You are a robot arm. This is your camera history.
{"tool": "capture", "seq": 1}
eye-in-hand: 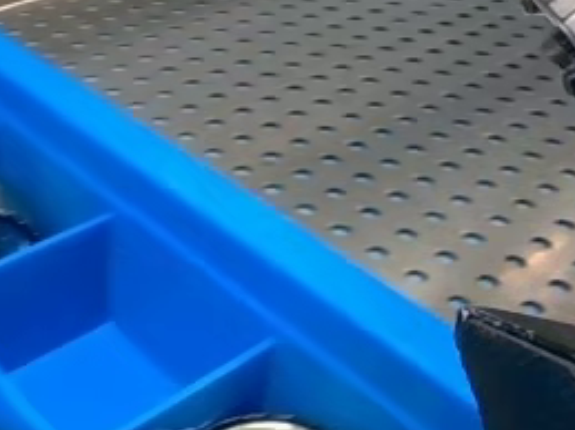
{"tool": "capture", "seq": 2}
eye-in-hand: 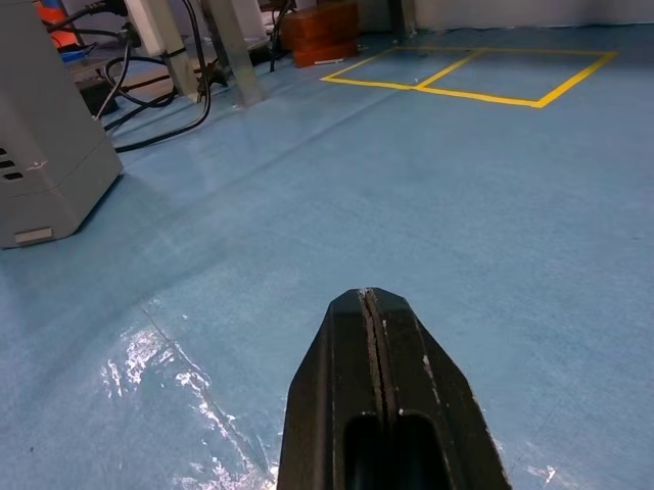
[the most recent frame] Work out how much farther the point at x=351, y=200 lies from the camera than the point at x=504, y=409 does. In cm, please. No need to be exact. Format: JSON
{"result_cm": 13}
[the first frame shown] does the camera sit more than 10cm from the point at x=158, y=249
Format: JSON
{"result": true}
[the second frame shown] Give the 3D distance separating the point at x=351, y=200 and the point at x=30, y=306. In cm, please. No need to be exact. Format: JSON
{"result_cm": 21}
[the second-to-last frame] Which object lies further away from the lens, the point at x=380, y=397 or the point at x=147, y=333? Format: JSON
{"result": "point at x=147, y=333"}
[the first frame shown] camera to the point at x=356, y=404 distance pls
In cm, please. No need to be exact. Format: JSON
{"result_cm": 17}
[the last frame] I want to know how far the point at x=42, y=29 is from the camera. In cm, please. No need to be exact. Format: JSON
{"result_cm": 31}
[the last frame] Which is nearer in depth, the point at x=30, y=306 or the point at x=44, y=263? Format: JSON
{"result": "point at x=30, y=306"}
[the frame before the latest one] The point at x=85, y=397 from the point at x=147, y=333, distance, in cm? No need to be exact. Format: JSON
{"result_cm": 2}
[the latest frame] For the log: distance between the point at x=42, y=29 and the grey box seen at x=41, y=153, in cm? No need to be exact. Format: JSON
{"result_cm": 11}
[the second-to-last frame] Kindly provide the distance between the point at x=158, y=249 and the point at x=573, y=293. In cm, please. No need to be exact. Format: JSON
{"result_cm": 13}
